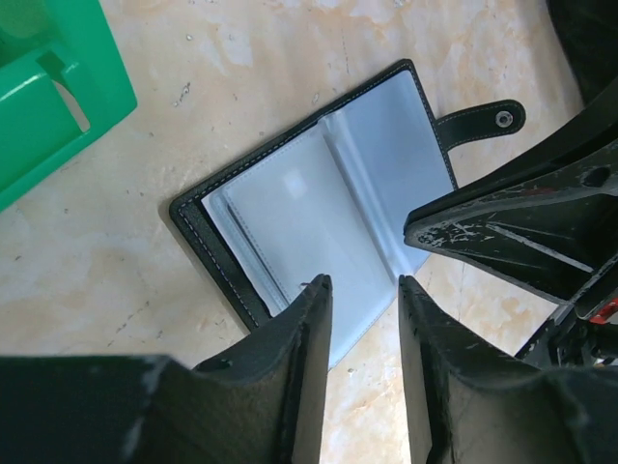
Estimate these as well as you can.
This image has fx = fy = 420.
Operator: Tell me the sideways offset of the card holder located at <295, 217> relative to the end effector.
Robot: Something like 29mm left.
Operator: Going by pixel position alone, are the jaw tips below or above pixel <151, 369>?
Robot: In the shot, the jaw tips are above pixel <151, 369>.
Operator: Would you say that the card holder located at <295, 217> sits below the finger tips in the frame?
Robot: No.
